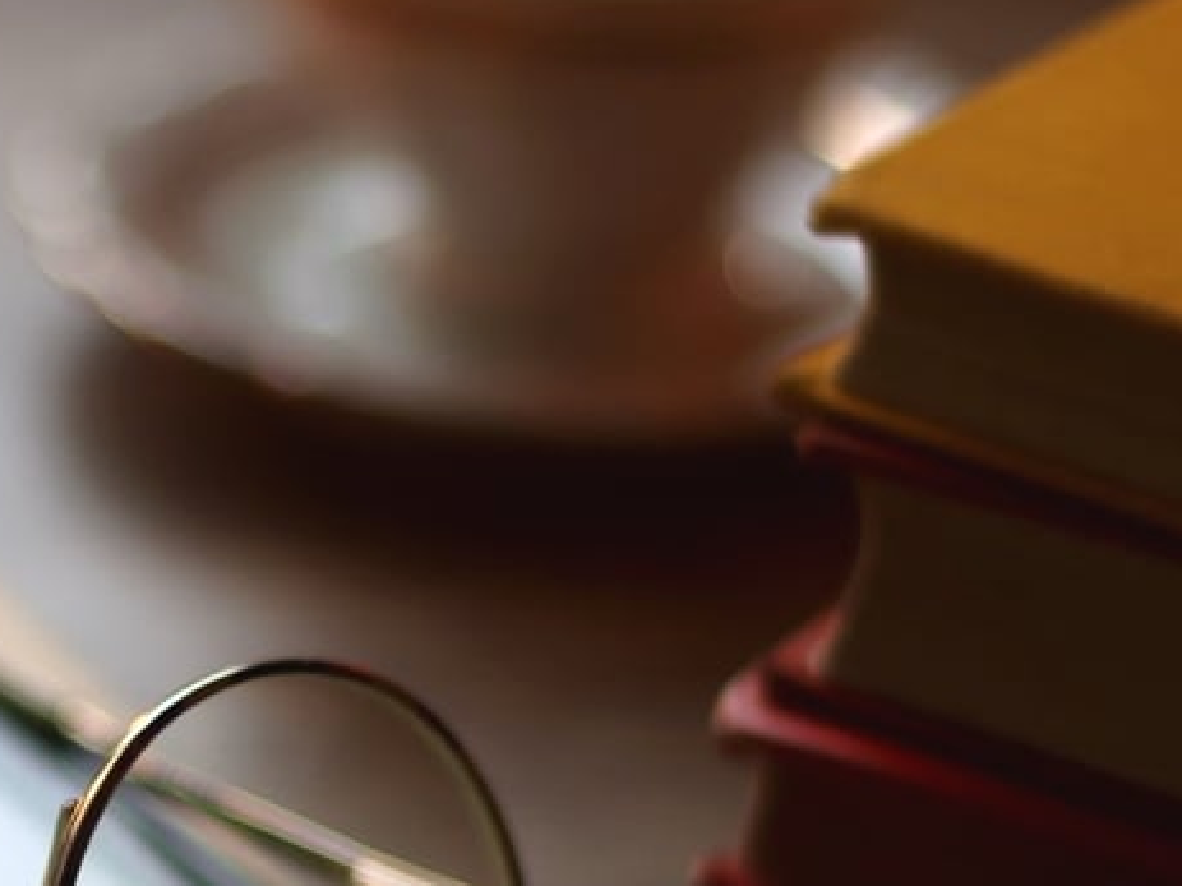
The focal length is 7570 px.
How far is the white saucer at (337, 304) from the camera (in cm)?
100.8
